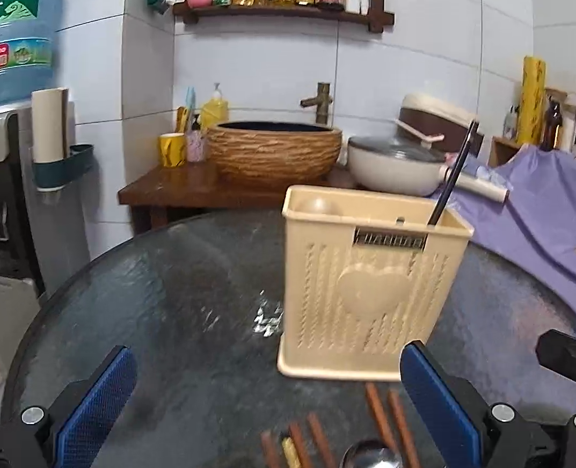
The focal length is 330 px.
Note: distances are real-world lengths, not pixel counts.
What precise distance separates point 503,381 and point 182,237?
20.16 inches

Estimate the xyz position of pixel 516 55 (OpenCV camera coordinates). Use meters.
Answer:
(0.981, -0.770, 0.997)

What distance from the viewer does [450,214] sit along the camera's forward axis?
10.05 inches

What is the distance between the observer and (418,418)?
0.237m

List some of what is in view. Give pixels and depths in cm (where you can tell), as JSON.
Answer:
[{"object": "woven basin", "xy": [273, 151], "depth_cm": 76.7}, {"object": "black utensil handle", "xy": [453, 172], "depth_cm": 26.9}, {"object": "water dispenser", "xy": [2, 159]}, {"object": "cream utensil basket", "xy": [370, 285], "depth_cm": 23.6}, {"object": "cream pot", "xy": [396, 159], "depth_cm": 75.4}, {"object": "round glass table", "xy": [184, 298]}]

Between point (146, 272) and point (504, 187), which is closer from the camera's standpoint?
point (146, 272)

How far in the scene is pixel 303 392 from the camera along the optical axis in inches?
10.47

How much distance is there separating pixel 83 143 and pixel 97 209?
0.668 feet

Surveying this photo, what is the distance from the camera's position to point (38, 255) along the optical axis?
2.108 ft

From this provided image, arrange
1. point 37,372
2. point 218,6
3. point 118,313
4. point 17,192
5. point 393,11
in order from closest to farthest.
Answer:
point 37,372
point 118,313
point 17,192
point 218,6
point 393,11

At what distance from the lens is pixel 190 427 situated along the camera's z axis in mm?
220

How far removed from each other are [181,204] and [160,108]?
1.469ft

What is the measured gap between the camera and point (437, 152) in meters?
0.845

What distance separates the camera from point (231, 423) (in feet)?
0.749

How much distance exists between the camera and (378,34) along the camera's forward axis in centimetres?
101.5

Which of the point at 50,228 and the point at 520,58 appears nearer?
the point at 50,228

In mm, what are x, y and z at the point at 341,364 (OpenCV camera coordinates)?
(49, 116, 276)

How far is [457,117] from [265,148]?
0.647m
